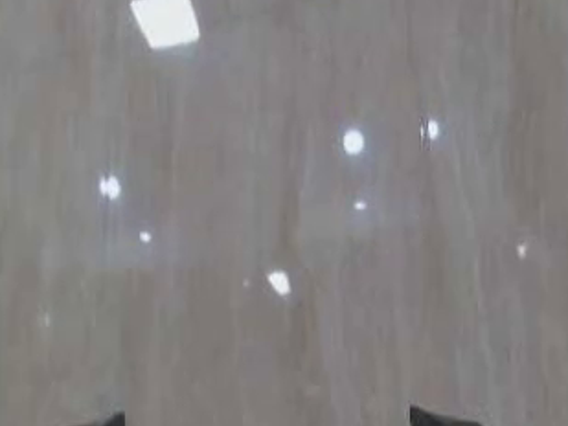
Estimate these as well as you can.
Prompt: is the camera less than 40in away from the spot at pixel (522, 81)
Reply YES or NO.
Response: YES

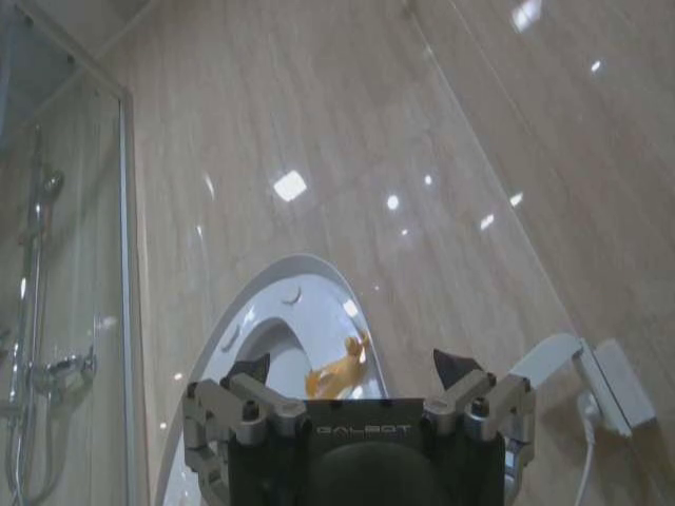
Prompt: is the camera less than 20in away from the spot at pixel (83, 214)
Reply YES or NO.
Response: NO

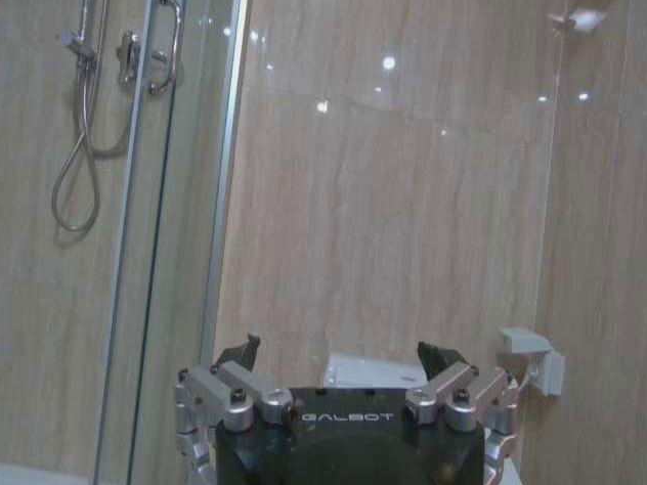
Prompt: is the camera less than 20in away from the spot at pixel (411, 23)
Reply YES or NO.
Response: NO

